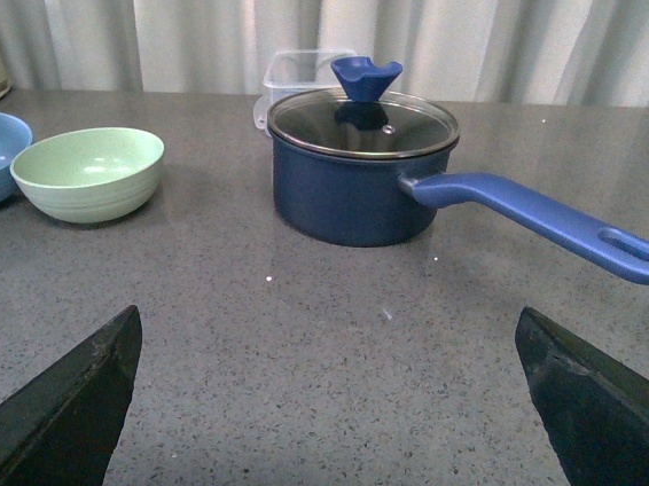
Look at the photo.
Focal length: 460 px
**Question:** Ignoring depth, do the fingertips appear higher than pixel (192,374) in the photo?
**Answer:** yes

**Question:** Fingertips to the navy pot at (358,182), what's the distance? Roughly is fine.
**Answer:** 26 centimetres

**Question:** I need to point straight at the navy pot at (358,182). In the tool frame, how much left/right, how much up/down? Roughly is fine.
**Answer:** right 5 centimetres / down 8 centimetres

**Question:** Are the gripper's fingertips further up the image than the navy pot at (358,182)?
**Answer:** no

